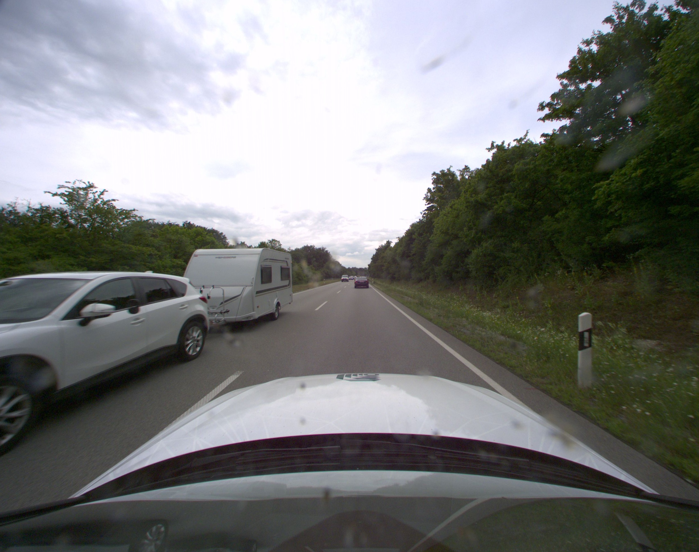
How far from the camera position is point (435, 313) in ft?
30.9

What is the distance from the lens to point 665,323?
19.4 feet

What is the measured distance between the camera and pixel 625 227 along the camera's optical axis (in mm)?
7843

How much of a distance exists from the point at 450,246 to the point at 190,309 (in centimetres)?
1759

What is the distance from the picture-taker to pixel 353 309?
1230cm

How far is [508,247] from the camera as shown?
13.9m

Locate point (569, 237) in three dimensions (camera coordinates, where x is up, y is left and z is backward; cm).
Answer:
(169, -999, -1217)

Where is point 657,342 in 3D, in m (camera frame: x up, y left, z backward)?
(-1.45, -6.51, -5.62)

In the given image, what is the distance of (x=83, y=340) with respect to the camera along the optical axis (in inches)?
124

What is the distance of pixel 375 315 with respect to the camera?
10.2 meters

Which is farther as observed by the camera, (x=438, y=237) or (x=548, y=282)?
(x=438, y=237)

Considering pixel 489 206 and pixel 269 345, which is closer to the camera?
pixel 269 345

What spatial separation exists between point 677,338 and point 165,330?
9899 millimetres

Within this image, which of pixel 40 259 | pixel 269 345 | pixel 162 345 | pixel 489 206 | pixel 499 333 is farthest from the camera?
pixel 40 259

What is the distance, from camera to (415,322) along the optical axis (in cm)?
844

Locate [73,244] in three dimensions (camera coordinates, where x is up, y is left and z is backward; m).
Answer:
(2.11, 19.84, -18.47)

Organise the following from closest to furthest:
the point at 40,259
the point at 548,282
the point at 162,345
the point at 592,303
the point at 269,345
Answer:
the point at 162,345, the point at 269,345, the point at 592,303, the point at 548,282, the point at 40,259

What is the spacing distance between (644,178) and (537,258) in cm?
631

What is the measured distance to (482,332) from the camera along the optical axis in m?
7.07

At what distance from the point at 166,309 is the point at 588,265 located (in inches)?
536

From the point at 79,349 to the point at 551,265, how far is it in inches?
571

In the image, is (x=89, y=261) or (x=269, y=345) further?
(x=89, y=261)

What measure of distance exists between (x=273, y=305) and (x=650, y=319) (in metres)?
10.3
